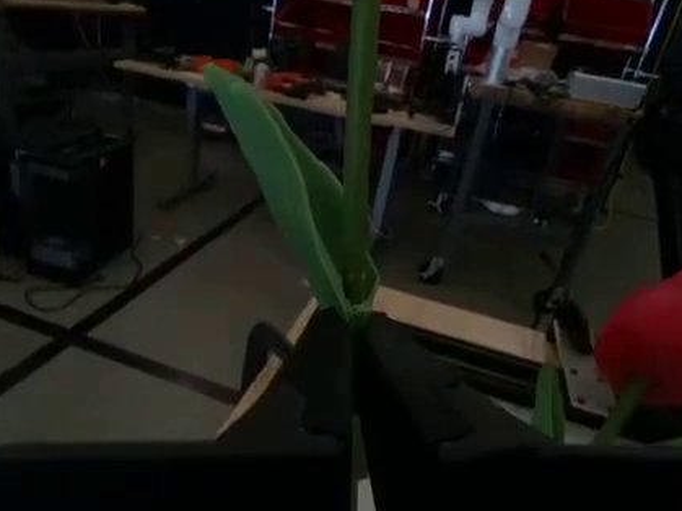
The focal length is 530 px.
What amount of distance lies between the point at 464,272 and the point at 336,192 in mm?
2829

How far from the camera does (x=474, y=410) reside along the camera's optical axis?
0.067 metres

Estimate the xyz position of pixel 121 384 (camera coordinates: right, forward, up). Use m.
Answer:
(-0.720, 1.684, -0.424)

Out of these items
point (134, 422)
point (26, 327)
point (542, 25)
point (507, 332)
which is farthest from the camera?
point (542, 25)

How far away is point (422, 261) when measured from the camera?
2893 mm

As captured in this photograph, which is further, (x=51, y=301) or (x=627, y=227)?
(x=627, y=227)

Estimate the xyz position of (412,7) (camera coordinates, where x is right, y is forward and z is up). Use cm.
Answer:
(47.8, 355.3, 167.4)

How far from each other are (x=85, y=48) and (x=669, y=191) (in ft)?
12.736

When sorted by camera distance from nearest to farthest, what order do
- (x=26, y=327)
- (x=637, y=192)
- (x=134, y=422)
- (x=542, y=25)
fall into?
1. (x=134, y=422)
2. (x=26, y=327)
3. (x=542, y=25)
4. (x=637, y=192)

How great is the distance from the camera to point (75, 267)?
7.092 feet

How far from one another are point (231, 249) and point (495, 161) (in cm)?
170.1

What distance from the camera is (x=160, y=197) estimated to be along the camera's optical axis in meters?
3.140

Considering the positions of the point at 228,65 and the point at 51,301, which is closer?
the point at 51,301

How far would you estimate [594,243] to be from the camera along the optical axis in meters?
3.572

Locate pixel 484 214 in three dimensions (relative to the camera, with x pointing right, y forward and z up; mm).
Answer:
(758, 2852, 221)

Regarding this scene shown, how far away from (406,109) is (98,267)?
1.722m

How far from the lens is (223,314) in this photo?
2.140 metres

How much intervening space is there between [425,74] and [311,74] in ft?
2.213

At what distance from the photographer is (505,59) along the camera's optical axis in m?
2.253

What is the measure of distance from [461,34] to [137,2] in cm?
299.2

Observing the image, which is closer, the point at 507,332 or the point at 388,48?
the point at 507,332

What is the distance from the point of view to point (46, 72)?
3.222 meters

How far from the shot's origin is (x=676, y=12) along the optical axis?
381.1 centimetres
